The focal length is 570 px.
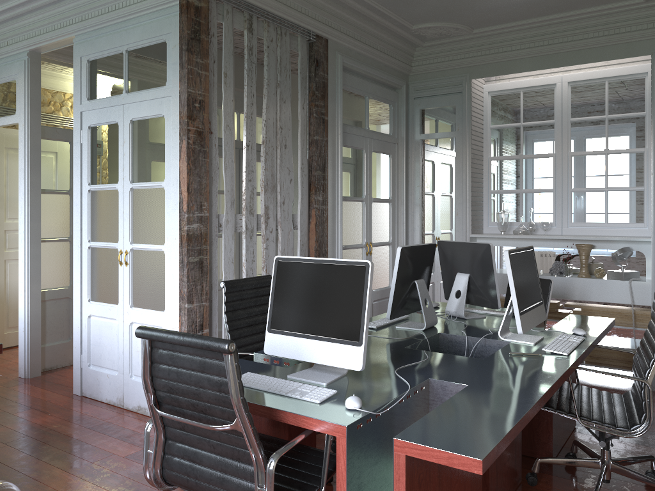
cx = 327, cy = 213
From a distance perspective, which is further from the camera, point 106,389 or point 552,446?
point 106,389

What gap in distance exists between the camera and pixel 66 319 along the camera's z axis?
5200 mm

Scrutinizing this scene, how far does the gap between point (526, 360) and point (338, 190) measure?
7.72ft

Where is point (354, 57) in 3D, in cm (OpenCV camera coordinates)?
(23, -133, 482)

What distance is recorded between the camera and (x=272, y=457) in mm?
1723

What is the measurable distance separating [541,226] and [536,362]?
2874 millimetres

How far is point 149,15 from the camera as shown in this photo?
3912 mm

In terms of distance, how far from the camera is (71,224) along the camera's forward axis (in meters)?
5.23

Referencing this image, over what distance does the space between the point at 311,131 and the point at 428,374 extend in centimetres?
246

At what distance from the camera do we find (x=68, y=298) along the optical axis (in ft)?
17.1

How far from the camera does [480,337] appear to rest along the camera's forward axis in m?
3.05

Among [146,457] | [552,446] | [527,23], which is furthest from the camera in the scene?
[527,23]

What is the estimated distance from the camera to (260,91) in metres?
6.03

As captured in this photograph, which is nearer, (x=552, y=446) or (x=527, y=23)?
(x=552, y=446)

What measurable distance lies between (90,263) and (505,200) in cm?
375

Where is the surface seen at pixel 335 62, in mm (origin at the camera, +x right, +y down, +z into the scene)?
(65, -1220, 4578)

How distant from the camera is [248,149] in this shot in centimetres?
379

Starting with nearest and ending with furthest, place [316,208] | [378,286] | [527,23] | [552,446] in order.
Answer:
[552,446]
[316,208]
[527,23]
[378,286]

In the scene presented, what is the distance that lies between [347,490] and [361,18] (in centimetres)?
376

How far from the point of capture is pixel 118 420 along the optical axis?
3.82 m

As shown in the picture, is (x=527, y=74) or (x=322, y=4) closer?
(x=322, y=4)

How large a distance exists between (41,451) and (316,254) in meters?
2.19

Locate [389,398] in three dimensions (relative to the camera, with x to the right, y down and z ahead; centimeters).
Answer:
(22, 66, 203)
